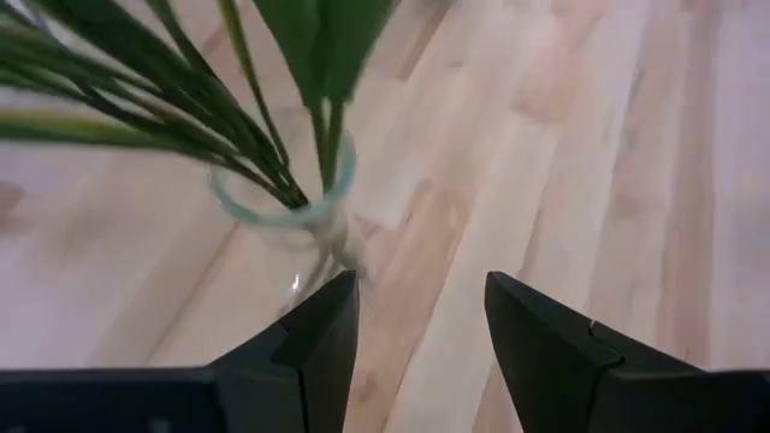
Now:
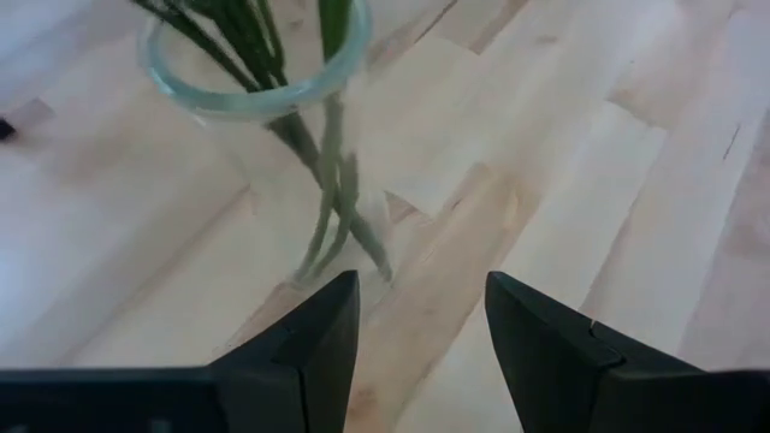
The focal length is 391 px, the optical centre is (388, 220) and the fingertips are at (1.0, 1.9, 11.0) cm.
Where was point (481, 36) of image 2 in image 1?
[405, 66]
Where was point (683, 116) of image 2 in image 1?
[569, 114]
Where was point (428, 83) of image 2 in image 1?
[370, 116]
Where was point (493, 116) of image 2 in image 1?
[426, 137]
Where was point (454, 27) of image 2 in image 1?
[382, 64]
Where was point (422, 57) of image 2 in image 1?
[360, 93]
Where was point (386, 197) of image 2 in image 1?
[356, 221]
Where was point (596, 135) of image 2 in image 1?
[507, 141]
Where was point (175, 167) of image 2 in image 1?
[162, 225]
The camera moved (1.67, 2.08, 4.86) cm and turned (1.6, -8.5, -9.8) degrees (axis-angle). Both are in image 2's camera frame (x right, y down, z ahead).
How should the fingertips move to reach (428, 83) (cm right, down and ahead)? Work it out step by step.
Same point in image 1: (370, 116)
Lens distortion: small
Corrected for the turn = (370, 116) rotated by (-1.6, 8.5, 9.8) degrees = (445, 130)
Parallax in y = 130 - 83 = 47 px
Pixels from centre = 130 - 220 = -90 px
Depth = (focal length * move down - pixels from centre * move ahead) / parallax = (391 * 2.08 - (-90) * 4.86) / 47 = (813.28 - (-437.4)) / 47 = 1250.68 / 47 = 26.6 cm
Right of the camera = (x - centre x) * depth / focal length = (428 - 388) * 26.6 / 391 = 2.7 cm
Down from the camera = (y - centre y) * depth / focal length = (83 - 220) * 26.6 / 391 = -9.3 cm
Offset = (right, down, depth) - fingertips = (2.7, -9.3, 26.6) - (1.0, 1.9, 11.0) = (1.7, -11.2, 15.6) cm
Between the fingers? no
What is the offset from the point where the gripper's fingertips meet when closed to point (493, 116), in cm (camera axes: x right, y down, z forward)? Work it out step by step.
Same point in image 1: (426, 137)
Lens distortion: small
Corrected for the turn = (426, 137) rotated by (-1.6, 8.5, 9.8) degrees = (498, 159)
Parallax in y = 159 - 116 = 43 px
Pixels from centre = 159 - 220 = -61 px
Depth = (focal length * move down - pixels from centre * move ahead) / parallax = (391 * 2.08 - (-61) * 4.86) / 43 = (813.28 - (-296.46)) / 43 = 1109.74 / 43 = 25.8 cm
Right of the camera = (x - centre x) * depth / focal length = (493 - 388) * 25.8 / 391 = 6.9 cm
Down from the camera = (y - centre y) * depth / focal length = (116 - 220) * 25.8 / 391 = -6.9 cm
Offset = (right, down, depth) - fingertips = (6.9, -6.9, 25.8) - (1.0, 1.9, 11.0) = (5.9, -8.8, 14.8) cm
Between the fingers? no
